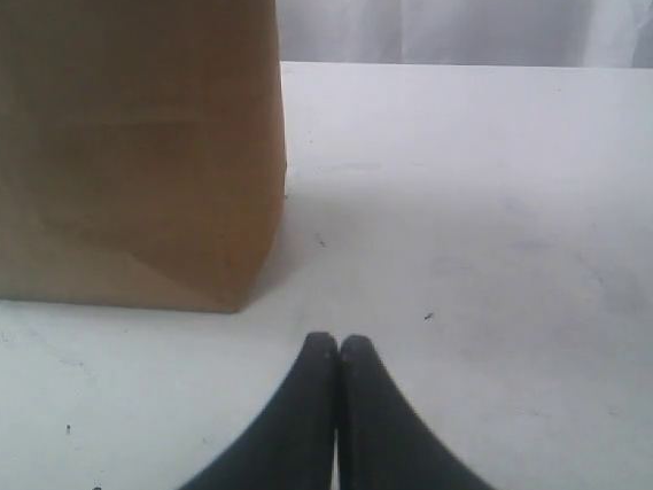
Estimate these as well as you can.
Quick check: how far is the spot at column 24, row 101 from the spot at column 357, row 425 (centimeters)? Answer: 25.2 centimeters
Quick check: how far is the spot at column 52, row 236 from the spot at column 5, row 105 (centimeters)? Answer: 8.3 centimeters
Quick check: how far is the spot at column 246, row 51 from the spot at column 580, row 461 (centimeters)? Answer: 26.2 centimeters
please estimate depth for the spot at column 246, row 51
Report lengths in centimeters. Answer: 29.2 centimeters
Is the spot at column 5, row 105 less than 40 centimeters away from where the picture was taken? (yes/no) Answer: Yes
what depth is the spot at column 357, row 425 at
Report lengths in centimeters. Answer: 8.5 centimeters
